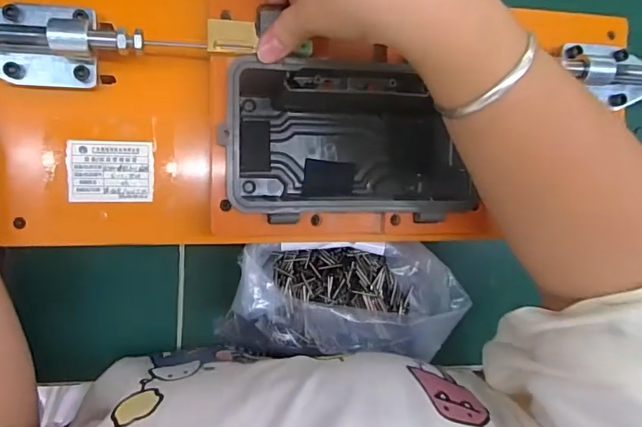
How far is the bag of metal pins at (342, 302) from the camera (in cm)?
39.1
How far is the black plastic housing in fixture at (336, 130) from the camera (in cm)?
35.6
